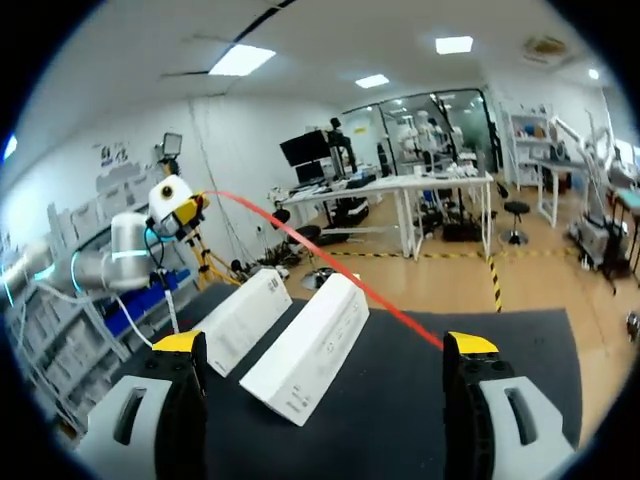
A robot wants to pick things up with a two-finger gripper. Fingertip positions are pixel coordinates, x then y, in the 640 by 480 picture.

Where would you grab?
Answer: [[387, 324], [427, 325]]

